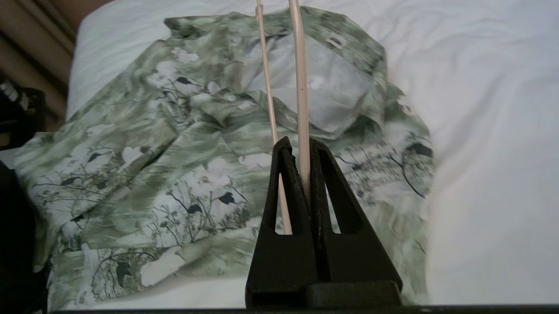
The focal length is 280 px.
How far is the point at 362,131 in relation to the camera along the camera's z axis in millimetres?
317

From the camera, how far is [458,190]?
0.261m

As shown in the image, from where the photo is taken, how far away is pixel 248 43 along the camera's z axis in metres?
0.453

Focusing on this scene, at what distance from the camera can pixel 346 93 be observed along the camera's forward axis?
1.175 ft

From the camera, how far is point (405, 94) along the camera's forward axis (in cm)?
34.0

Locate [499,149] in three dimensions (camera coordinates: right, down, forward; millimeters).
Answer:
(216, -9, 274)

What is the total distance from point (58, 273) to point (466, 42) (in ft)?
1.901

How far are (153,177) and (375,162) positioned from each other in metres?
0.254

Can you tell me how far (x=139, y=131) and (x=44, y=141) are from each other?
18.5 centimetres

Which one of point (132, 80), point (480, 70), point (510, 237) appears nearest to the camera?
point (510, 237)

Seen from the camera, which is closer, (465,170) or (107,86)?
(465,170)

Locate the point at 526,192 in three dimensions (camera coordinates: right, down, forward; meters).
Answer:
(0.218, 0.030, 0.247)

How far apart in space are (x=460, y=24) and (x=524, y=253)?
318 mm

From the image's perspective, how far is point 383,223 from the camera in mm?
248

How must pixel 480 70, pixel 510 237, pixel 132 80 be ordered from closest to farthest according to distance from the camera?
1. pixel 510 237
2. pixel 480 70
3. pixel 132 80

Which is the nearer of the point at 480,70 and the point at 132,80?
the point at 480,70

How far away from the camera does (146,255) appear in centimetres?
27.8

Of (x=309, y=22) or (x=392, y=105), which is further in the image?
(x=309, y=22)

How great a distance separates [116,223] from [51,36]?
50.29 inches

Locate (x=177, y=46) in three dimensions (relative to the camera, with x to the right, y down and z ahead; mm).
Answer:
(-174, -189, 473)

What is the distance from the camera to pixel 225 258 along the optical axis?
0.881 ft

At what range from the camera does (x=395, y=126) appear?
30.5 cm

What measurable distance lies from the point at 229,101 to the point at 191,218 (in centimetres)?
15.7
